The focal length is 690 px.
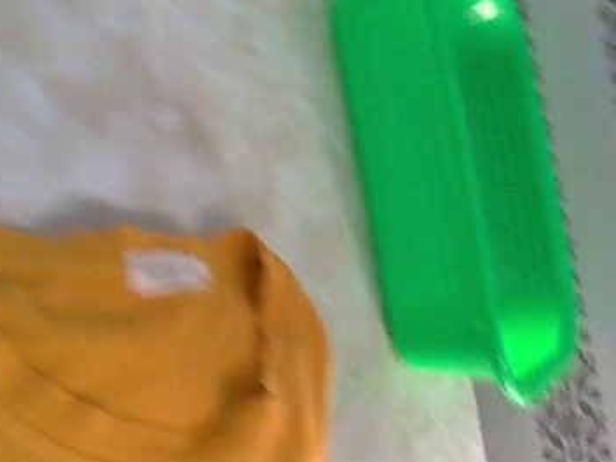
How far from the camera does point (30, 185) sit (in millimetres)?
291

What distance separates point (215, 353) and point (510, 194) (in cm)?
45.2

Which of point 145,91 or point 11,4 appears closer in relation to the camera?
point 11,4

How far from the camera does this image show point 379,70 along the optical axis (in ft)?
1.687

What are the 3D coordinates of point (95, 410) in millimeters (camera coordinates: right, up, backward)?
(-78, -66, -253)

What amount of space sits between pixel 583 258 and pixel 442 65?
303mm

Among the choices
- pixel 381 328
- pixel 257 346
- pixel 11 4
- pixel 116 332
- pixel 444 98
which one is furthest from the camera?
pixel 381 328

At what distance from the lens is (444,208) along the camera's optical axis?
0.475 meters

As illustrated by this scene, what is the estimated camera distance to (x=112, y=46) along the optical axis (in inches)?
13.70

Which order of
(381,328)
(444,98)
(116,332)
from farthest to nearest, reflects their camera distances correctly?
1. (381,328)
2. (444,98)
3. (116,332)

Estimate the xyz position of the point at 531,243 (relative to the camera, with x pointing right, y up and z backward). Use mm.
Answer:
(222, -12, -671)

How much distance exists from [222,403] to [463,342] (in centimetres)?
22.6

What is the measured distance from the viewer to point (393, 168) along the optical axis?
51.0 centimetres

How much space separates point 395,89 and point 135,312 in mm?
290

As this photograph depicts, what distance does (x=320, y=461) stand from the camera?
33.6 cm

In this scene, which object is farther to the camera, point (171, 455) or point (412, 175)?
point (412, 175)

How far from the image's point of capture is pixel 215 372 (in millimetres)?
307

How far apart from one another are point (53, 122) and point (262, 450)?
0.557 ft

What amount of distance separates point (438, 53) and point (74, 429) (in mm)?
340

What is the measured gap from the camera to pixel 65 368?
0.823 feet

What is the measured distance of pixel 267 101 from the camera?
453 millimetres

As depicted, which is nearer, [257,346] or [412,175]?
[257,346]

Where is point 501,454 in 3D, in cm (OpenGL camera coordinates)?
(20.9, -24.1, -71.0)
